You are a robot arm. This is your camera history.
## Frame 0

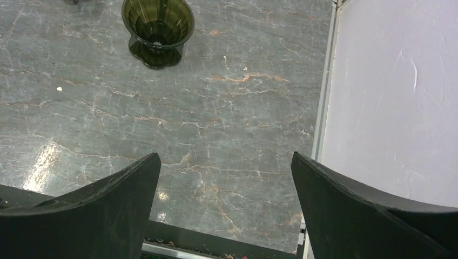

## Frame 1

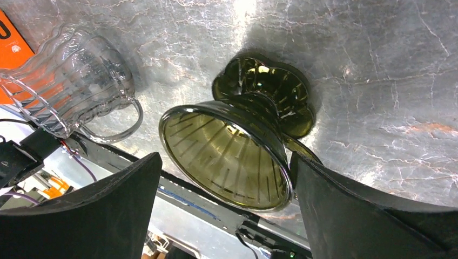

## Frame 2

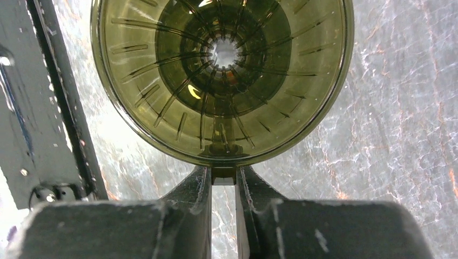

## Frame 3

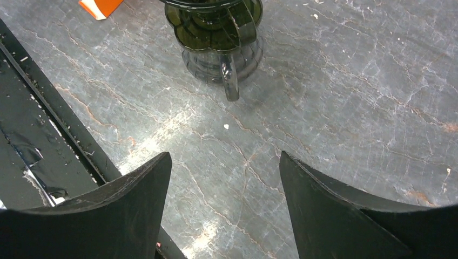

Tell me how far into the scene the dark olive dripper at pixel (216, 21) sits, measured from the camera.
22.5 cm
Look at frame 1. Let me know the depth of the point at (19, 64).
33.6 cm
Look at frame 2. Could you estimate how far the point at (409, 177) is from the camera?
35.9 cm
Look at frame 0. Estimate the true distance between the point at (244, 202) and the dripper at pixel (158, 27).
34.7 cm
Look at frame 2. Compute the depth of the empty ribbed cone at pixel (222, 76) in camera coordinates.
17.0 cm
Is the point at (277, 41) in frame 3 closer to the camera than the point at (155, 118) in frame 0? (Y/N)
Y
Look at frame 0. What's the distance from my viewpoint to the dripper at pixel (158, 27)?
40.9 cm
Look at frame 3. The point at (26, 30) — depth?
35.4 cm
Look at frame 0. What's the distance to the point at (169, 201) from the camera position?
37.3 cm
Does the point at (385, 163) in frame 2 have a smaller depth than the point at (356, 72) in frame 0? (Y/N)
Y
